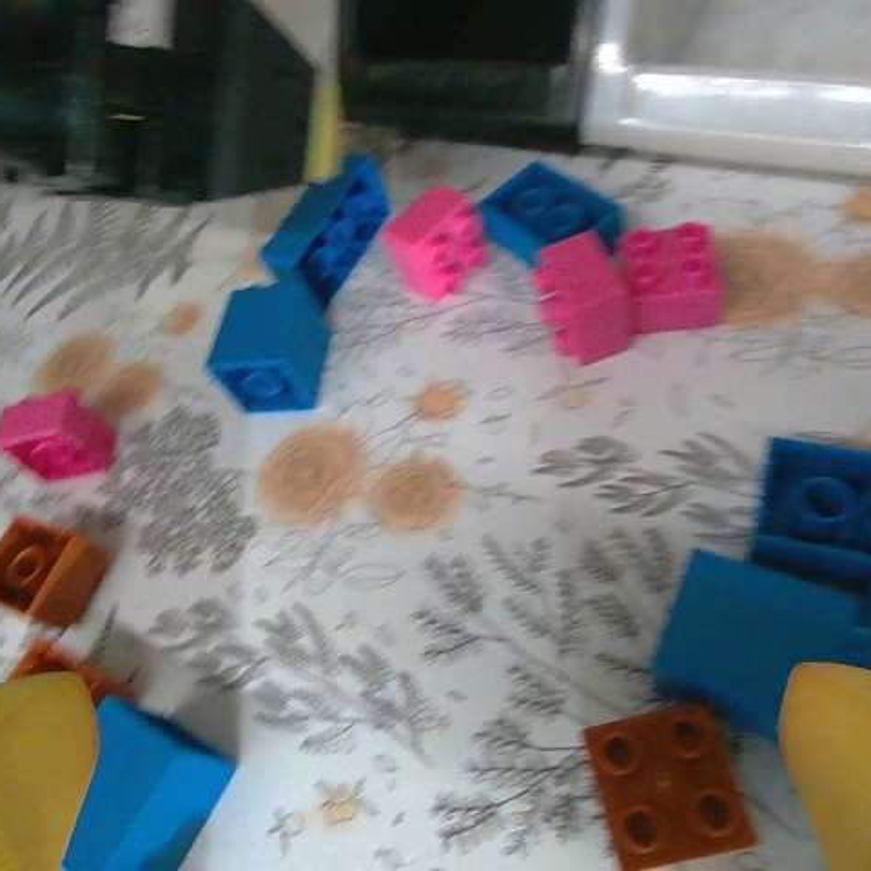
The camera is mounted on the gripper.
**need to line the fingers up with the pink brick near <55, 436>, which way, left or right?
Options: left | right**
left

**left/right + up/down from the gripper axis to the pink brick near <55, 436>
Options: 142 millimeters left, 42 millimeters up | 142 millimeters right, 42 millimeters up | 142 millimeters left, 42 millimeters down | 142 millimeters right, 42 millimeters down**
142 millimeters left, 42 millimeters down

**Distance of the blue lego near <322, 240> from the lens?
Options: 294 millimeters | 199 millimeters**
294 millimeters

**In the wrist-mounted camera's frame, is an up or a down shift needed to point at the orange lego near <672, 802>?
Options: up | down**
down

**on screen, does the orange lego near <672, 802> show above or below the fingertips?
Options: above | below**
below

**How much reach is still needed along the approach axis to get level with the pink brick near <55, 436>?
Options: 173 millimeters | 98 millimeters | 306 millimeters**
173 millimeters

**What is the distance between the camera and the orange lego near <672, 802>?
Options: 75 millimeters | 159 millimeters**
159 millimeters

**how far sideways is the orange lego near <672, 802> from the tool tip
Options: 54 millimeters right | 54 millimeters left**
54 millimeters right

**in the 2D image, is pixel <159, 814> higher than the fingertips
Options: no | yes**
no

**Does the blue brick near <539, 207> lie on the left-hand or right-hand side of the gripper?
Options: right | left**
right

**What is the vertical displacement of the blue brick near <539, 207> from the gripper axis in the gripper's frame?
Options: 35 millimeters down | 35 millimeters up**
35 millimeters up

